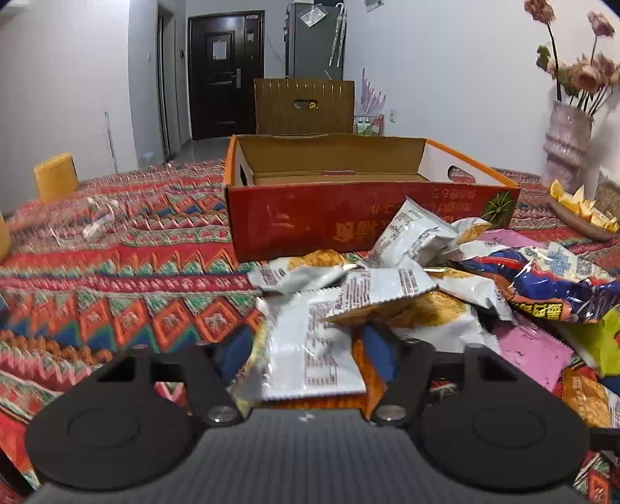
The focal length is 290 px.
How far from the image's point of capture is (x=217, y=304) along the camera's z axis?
20.7 centimetres

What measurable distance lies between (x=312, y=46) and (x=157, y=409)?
10.100ft

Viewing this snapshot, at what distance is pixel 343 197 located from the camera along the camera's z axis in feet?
0.770

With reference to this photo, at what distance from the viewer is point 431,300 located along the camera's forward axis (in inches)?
6.24

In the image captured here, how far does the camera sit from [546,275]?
0.147 metres

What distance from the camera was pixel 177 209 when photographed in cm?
34.1

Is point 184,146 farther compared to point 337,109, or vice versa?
point 184,146

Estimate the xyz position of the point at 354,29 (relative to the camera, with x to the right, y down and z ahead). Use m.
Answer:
(0.421, -2.068, 1.992)

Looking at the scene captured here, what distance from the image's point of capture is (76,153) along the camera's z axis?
1.954 metres

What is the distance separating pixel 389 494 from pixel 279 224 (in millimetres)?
218

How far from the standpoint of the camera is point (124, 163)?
7.138 feet

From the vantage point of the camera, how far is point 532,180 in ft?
1.927

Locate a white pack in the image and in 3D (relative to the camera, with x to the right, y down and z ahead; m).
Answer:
[310,357], at (0.001, 0.049, 0.138)

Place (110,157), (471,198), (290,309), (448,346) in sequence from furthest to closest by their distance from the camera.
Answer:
(110,157) > (471,198) > (290,309) > (448,346)

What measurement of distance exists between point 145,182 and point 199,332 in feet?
1.231

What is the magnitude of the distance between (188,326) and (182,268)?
0.237 feet

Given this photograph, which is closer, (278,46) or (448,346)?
(448,346)

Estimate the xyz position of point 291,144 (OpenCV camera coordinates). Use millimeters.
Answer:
(-26, -173, 416)
